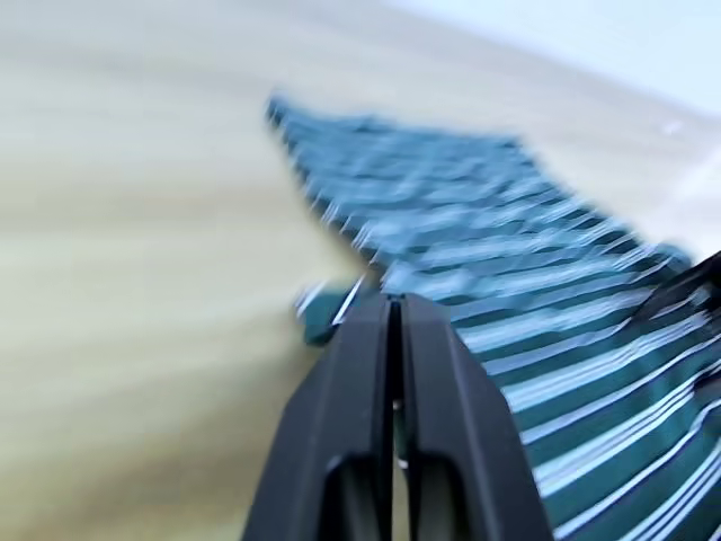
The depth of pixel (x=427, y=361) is 6.5 centimeters.
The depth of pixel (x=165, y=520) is 10.9 centimeters.
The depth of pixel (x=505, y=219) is 26.0 centimeters.
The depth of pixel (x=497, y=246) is 23.7 centimeters.
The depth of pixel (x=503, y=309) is 19.6 centimeters.
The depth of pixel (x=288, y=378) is 14.7 centimeters.
